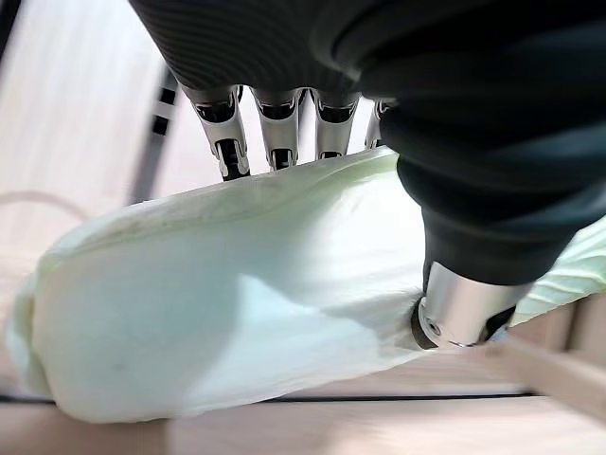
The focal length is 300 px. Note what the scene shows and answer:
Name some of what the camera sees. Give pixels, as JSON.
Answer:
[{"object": "pale cabbage", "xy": [237, 302]}]

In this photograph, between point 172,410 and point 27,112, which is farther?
point 27,112

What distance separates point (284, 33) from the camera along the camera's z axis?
2.37 inches

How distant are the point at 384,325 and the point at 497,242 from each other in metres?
0.051

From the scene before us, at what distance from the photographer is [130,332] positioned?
0.260ft

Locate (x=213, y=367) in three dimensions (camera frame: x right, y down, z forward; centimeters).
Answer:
(-2.6, 3.3, 8.1)

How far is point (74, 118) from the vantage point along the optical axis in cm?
14.8

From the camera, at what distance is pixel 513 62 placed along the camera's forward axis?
0.130 ft

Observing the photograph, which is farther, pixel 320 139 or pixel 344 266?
pixel 320 139

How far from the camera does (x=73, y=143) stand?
15.0 cm

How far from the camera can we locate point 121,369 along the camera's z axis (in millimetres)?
79

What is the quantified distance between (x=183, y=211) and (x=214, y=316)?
0.035m

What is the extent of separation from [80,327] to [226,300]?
0.039 m

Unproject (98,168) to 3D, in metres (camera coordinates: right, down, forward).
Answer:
(-0.109, -0.040, 0.155)

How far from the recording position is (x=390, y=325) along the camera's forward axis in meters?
0.094

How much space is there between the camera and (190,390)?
8.0 centimetres

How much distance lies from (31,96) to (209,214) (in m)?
0.127
